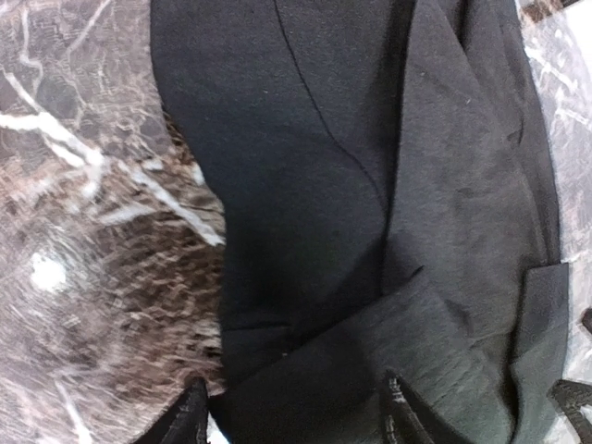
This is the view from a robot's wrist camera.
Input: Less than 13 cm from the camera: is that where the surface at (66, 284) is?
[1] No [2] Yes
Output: 2
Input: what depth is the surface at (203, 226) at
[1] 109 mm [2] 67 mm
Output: 1
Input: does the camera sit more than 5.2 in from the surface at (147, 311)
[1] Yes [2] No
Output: 2
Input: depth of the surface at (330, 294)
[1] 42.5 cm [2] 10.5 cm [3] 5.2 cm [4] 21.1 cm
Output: 2
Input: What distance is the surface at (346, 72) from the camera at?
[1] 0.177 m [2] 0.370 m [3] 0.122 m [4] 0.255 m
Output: 3
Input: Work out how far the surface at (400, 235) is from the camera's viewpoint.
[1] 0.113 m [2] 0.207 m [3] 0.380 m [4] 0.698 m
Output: 1
